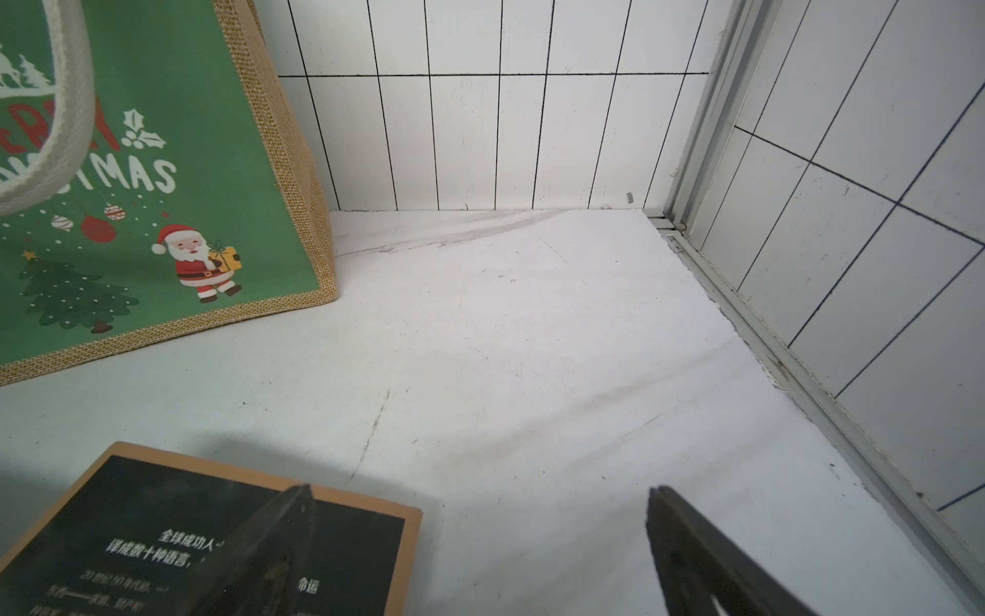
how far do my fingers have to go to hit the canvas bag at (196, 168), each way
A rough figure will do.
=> 19 cm to the left, 6 cm up, 18 cm forward.
